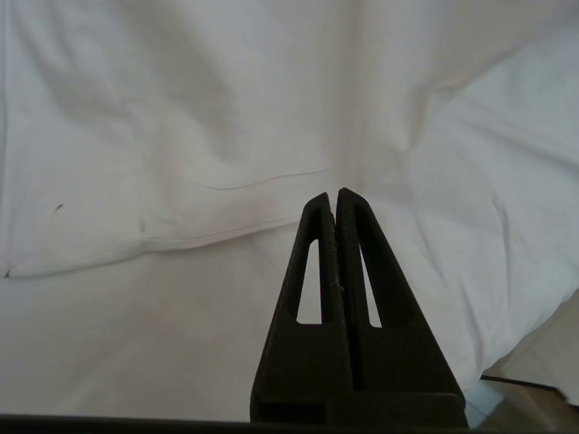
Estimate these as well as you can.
Tell me the distance between the duvet at column 111, row 199 and the spot at column 378, row 126. (in cm) Round it. Reply in plain English.
Around 11 cm.
Tell me the distance between the bare fitted sheet at column 93, row 349 and the spot at column 231, row 322. (in cm) Round it. Reply in plain English.
Around 5 cm.
Tell me the distance between the spot at column 514, row 291 and the spot at column 82, row 149. (in cm) Round it. Reply in plain English.
Around 20 cm.
